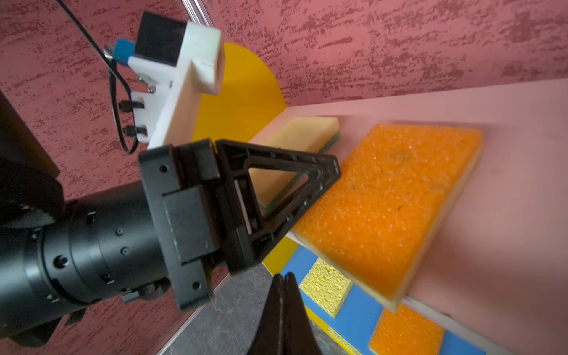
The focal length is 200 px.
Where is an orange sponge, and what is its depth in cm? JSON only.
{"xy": [369, 227], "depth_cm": 11.1}
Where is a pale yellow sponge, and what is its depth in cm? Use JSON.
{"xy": [326, 286], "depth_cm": 35.4}
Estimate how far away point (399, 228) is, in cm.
10.3
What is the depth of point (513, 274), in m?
0.09
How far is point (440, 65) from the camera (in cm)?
23.9
